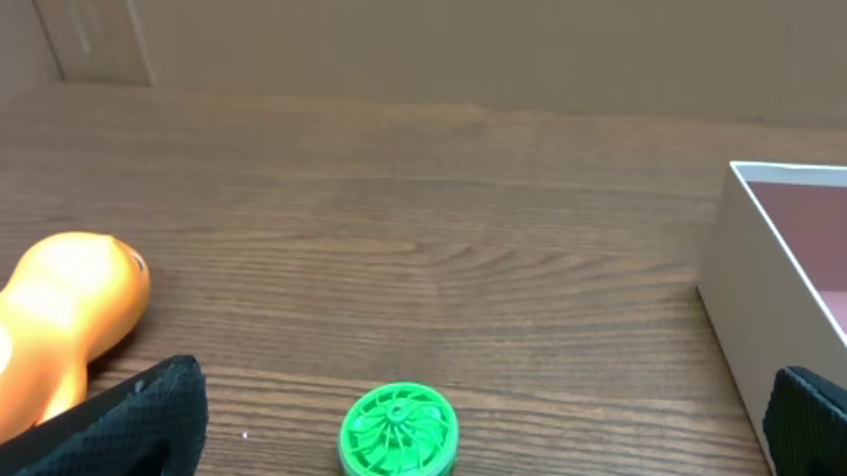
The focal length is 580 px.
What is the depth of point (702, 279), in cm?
35.5
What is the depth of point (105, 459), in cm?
7.1
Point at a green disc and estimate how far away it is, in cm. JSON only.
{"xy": [402, 437], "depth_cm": 24.2}
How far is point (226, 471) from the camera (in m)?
0.250
